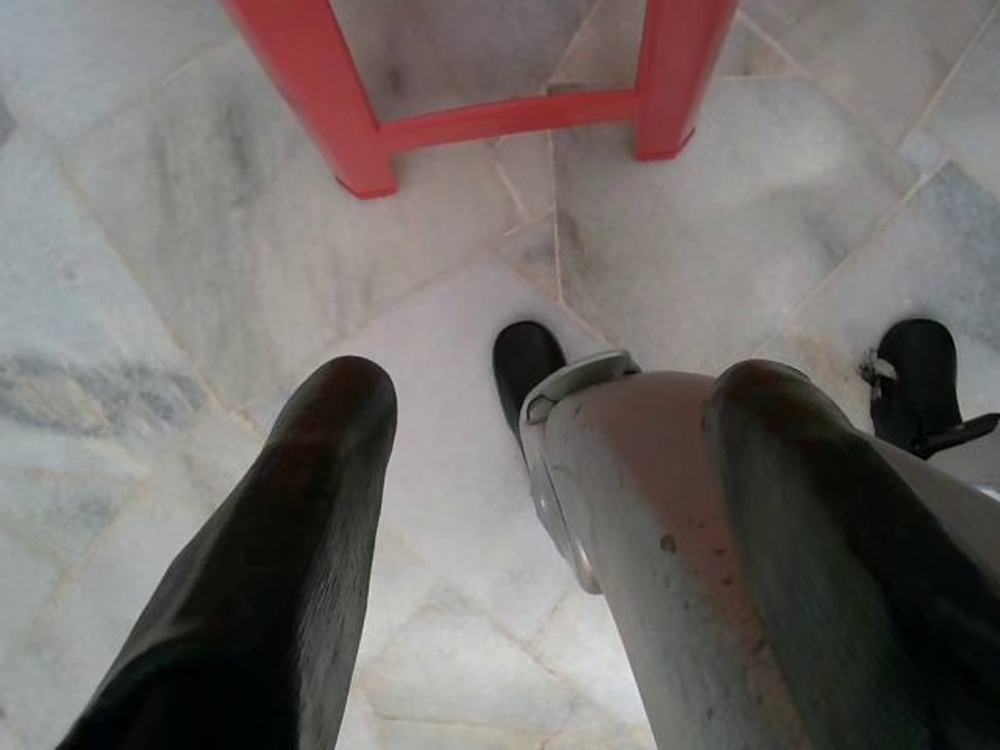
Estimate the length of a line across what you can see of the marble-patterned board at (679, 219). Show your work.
True size: about 30.7 cm
Endpoints: (584, 316), (810, 87)
Size in pixels = sqrt((810 - 584)^2 + (316 - 87)^2) = 322 px
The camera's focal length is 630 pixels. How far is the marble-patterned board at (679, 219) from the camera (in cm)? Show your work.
Distance from the camera = focal length * true size / size in pixels = 630 * 30.7 / 322 = 60.1 cm
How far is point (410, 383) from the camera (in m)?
0.627
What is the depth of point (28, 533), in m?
0.663
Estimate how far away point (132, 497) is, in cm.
65.2
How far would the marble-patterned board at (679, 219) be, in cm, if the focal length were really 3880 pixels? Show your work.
Distance from the camera = focal length * true size / size in pixels = 3880 * 30.7 / 322 = 369.9 cm
